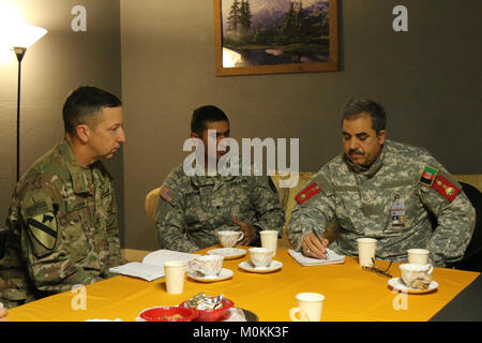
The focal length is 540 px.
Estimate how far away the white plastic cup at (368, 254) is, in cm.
200.8
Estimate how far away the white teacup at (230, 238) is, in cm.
235.7
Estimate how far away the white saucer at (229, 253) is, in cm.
226.4
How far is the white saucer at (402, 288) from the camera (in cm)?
168.5
